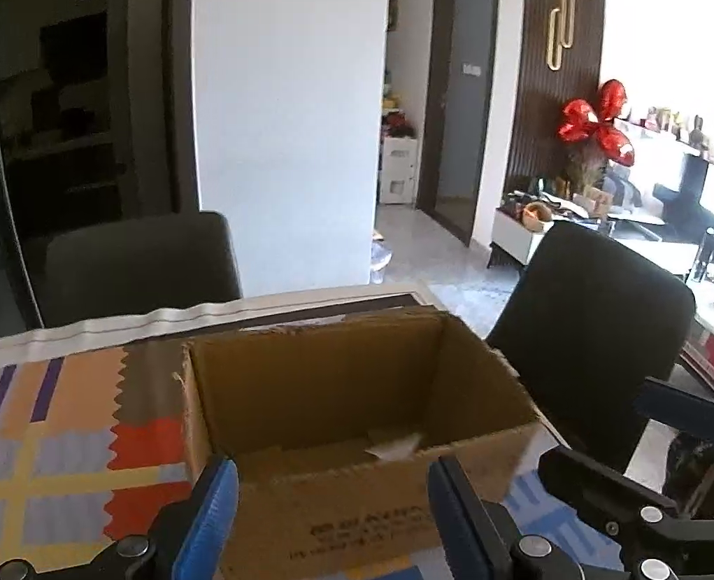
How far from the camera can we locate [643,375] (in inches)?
24.59

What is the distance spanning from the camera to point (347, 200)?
1470 millimetres

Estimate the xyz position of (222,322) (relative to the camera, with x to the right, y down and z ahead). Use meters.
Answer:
(-0.200, 0.046, 0.616)

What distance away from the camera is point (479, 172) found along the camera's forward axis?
2.726m

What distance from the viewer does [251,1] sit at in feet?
3.455

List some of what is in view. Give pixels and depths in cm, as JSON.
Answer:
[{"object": "open cardboard box", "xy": [359, 432], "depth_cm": 41.8}, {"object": "table", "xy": [75, 450], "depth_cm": 37.3}]

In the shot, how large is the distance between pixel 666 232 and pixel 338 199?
2857 mm

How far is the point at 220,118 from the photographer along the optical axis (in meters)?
1.201

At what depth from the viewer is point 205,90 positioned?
114.3 cm

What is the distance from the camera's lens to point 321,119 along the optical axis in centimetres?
130.8

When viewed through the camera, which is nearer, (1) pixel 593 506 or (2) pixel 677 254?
(1) pixel 593 506

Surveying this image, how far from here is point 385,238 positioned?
2.998 metres

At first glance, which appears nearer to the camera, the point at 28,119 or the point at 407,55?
the point at 28,119

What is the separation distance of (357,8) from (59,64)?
271.3 centimetres

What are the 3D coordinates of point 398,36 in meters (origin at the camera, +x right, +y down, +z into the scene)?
(0.410, -2.401, 3.525)

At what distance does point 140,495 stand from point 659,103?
11.873 feet

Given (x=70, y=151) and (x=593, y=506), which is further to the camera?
(x=70, y=151)

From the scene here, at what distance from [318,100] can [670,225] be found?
3237mm
